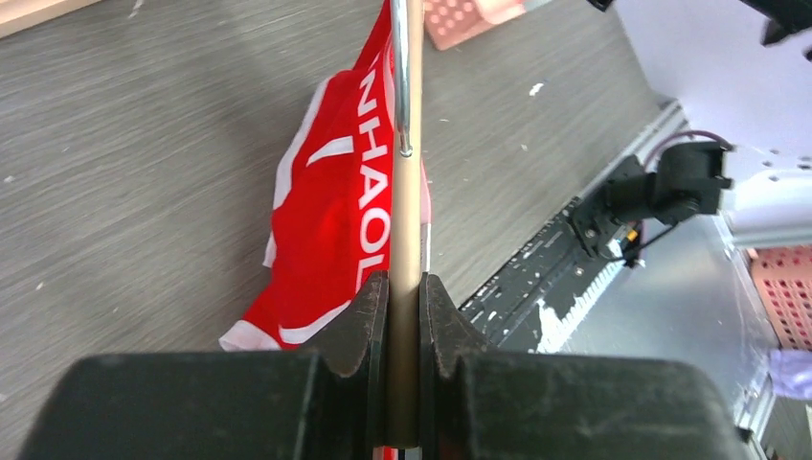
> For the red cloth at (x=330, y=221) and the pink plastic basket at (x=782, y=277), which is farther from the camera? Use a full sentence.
In terms of distance to the camera, between the red cloth at (x=330, y=221) and the pink plastic basket at (x=782, y=277) the larger belongs to the pink plastic basket.
